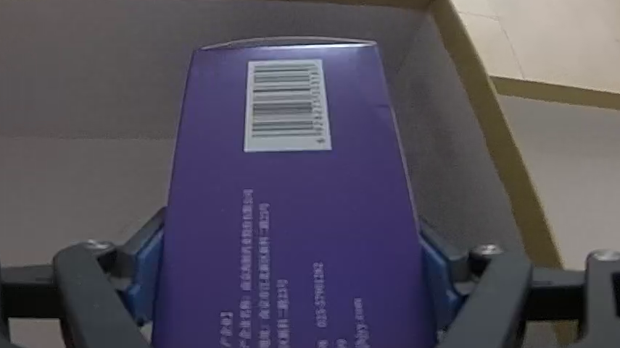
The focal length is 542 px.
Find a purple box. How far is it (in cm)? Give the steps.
Pixel: (291, 198)
Edges: (164, 209), (412, 206)
Size in the image = √((412 − 164)² + (209 − 206)²) = 248 px
True size ≈ 5.6 cm
Depth = focal length × true size ÷ size in the image = 542 × 5.6 ÷ 248 = 12.2 cm
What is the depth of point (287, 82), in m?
0.146
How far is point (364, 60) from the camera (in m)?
0.148
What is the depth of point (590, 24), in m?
1.785
